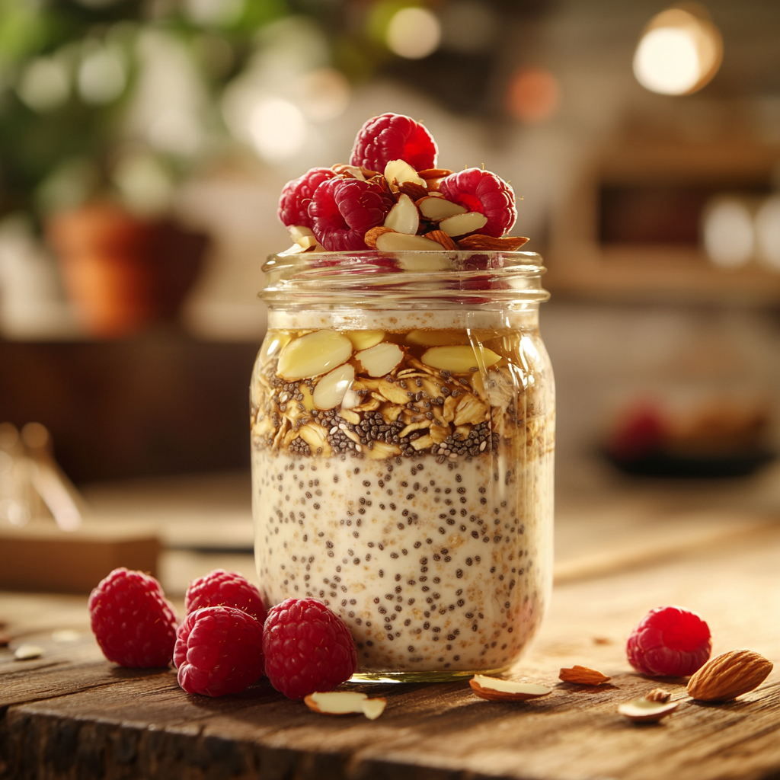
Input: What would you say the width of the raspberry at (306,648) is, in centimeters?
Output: Approximately 2.4 cm.
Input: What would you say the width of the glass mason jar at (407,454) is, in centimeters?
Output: Approximately 8.0 cm.
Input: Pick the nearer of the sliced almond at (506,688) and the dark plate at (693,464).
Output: The sliced almond.
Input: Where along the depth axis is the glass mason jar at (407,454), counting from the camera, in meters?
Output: Approximately 0.444 m.
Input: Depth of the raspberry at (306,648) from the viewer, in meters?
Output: Approximately 0.432 m.
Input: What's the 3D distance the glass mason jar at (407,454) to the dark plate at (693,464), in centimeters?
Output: Approximately 62.7 cm.
